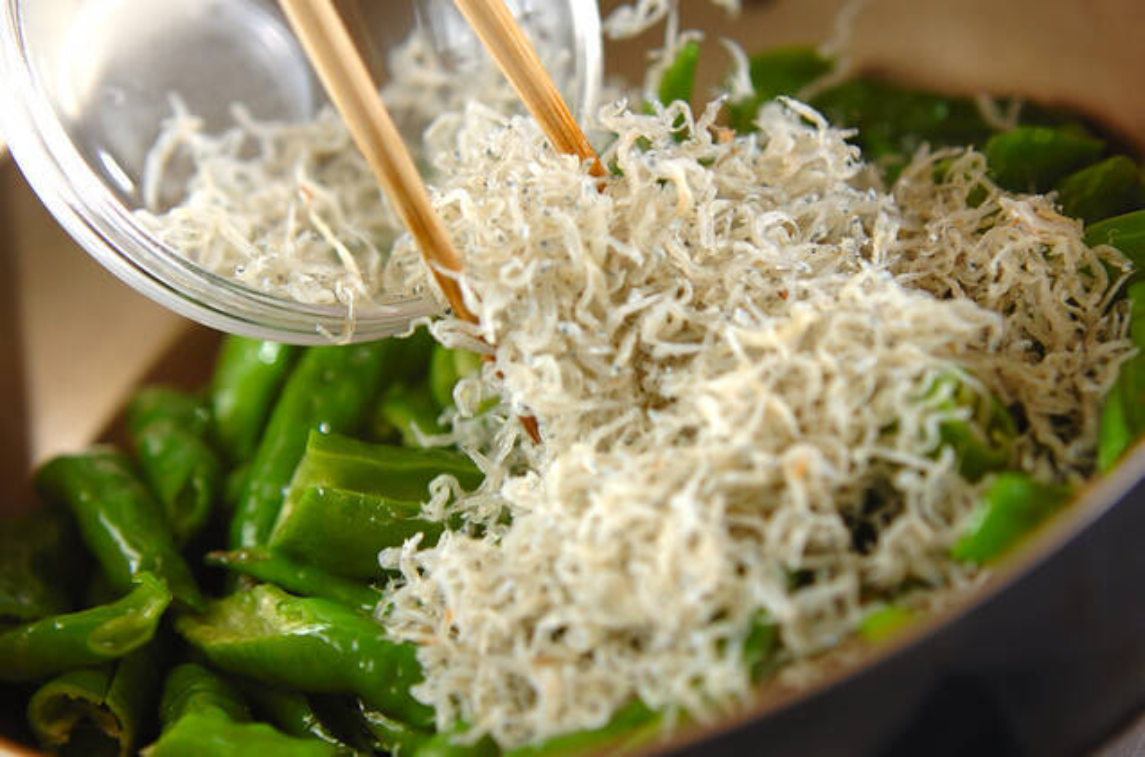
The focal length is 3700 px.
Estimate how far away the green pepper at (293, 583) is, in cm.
65.5
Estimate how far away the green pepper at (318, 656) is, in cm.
64.0
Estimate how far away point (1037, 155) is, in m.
0.75
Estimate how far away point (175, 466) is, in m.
0.68
